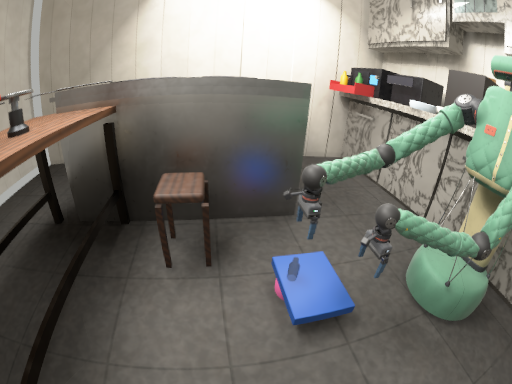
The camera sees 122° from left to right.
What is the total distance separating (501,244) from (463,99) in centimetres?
98.5

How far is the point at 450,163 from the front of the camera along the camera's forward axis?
1403 millimetres

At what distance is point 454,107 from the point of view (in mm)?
824

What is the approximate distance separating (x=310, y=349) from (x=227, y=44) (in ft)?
9.081

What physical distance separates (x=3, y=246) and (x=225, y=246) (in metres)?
1.350

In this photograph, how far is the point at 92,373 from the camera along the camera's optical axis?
1.935 ft

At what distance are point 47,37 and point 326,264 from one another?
3.713 meters

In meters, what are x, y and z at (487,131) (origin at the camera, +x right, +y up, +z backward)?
(1.006, 0.263, -0.677)

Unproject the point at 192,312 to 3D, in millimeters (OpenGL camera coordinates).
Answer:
(-285, -541, -963)

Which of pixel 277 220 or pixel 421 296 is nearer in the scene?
pixel 421 296

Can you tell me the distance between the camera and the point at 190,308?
982mm

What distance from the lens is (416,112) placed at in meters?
1.595

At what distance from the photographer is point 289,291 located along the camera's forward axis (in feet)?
3.160

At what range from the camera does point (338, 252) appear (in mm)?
1403

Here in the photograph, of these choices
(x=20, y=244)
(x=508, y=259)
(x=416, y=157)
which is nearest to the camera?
(x=508, y=259)

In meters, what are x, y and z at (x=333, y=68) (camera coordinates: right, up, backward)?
(0.964, 1.537, -2.622)

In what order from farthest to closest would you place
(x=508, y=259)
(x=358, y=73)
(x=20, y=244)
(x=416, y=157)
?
(x=358, y=73)
(x=416, y=157)
(x=20, y=244)
(x=508, y=259)

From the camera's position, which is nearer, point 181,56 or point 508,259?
point 508,259

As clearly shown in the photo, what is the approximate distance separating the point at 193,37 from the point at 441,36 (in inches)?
97.65

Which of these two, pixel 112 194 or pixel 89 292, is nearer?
pixel 89 292

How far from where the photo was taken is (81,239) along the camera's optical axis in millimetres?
1289

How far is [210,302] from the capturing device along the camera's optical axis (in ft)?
3.369

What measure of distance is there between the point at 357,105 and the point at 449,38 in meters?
1.408
